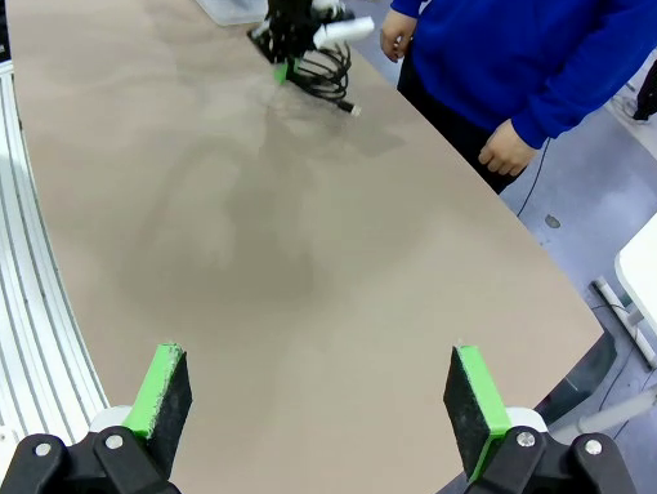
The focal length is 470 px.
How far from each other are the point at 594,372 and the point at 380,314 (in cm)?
91.0

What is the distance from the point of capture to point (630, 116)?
291.2 cm

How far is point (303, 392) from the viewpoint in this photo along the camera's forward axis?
18.08 inches

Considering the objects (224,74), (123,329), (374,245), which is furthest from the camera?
(224,74)

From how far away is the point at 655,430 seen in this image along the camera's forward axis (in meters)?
1.49

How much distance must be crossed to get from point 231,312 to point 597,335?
19.86 inches

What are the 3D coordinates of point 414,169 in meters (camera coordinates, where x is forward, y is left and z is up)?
(0.674, -0.127, 0.114)

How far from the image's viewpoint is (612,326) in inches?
68.74

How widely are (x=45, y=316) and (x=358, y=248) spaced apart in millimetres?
448

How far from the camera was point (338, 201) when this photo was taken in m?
0.61

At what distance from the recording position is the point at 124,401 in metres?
0.41

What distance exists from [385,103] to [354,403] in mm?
495

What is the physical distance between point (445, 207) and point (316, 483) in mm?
409

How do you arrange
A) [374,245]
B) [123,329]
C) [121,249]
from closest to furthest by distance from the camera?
[123,329], [121,249], [374,245]

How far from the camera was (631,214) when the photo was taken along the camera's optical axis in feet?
7.29

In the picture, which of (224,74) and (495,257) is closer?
(495,257)

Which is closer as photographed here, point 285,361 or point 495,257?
point 285,361

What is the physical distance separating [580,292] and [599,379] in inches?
32.47

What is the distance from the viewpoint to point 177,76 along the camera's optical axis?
26.93 inches

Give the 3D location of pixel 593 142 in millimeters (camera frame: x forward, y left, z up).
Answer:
(2527, -1653, 639)

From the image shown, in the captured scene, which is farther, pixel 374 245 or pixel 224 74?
pixel 224 74

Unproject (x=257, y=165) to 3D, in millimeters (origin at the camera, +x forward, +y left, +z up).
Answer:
(613, 95, 109)

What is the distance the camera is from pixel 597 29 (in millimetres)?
633
